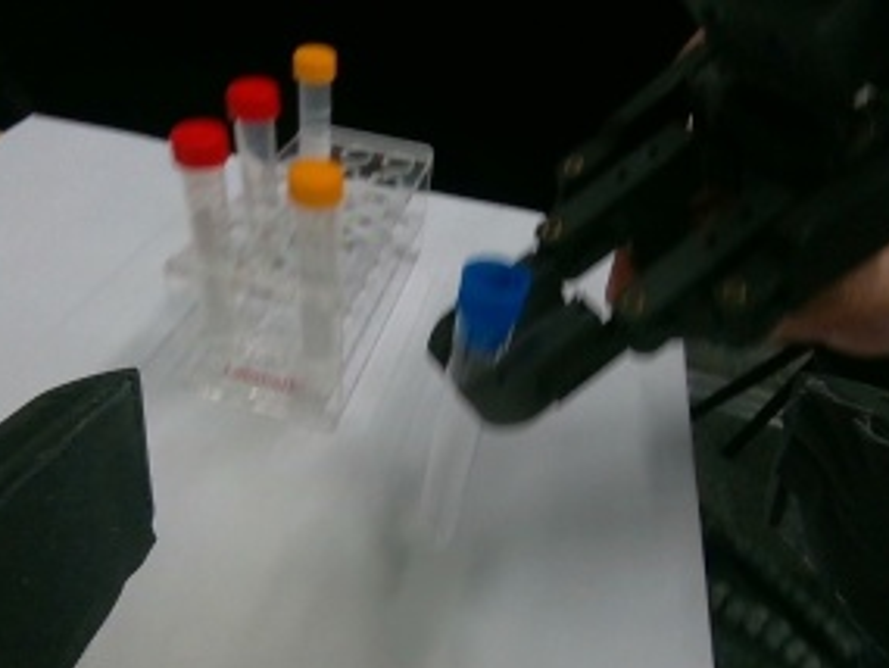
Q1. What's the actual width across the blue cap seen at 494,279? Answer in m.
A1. roughly 0.015 m

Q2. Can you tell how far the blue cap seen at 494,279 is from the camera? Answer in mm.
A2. roughly 162 mm

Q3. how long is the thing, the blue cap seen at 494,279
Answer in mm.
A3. roughly 21 mm

